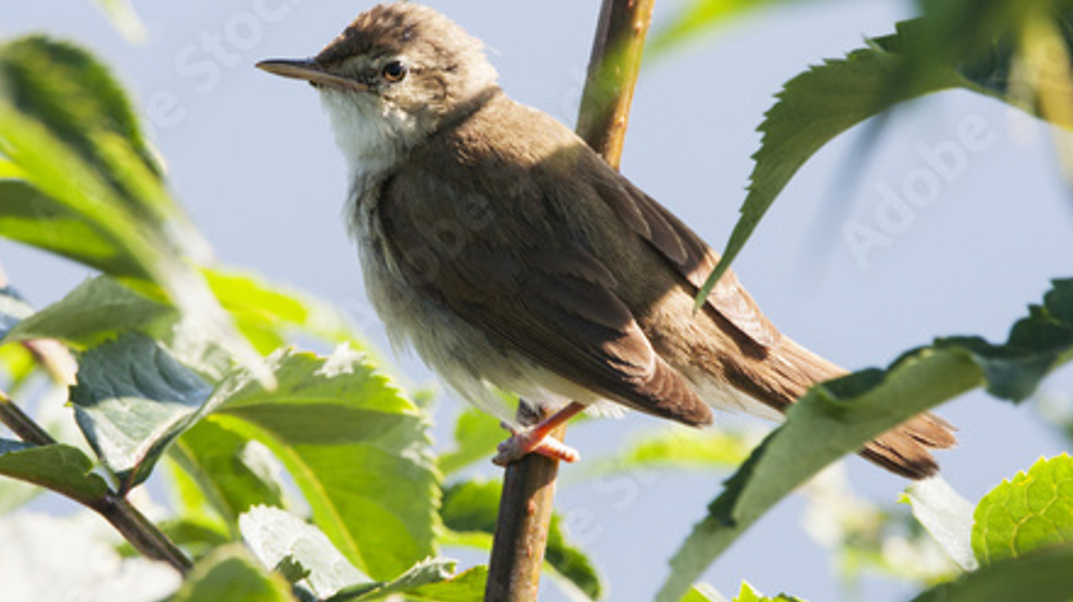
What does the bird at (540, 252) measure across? I'd put it at 1.7 in.
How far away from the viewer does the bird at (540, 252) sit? Approximately 12.4 in.
